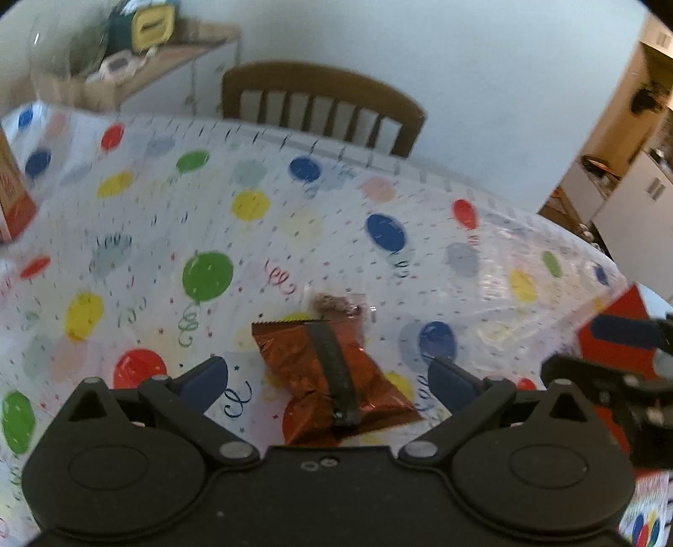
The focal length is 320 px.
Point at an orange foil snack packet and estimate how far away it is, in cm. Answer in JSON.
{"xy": [342, 394], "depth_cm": 16.5}
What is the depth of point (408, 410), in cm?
17.6
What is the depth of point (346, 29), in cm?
70.1
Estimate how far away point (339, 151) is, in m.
0.387
